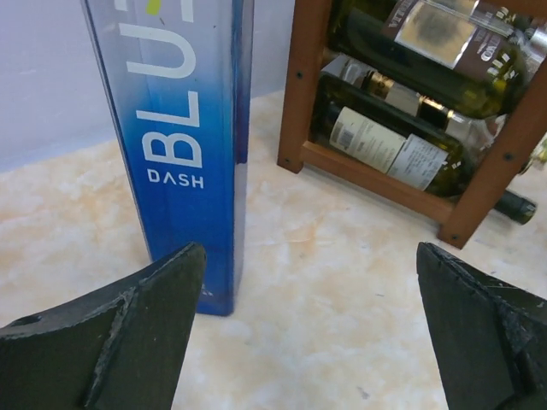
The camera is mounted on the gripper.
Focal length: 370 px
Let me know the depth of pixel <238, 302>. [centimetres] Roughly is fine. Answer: ~32 centimetres
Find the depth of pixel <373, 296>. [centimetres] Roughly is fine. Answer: ~33 centimetres
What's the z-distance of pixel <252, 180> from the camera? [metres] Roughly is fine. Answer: ~0.43 metres
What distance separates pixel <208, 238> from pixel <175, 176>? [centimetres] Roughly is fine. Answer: ~5 centimetres
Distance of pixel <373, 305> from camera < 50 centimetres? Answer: Yes
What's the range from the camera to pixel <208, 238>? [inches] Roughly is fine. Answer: ~9 inches
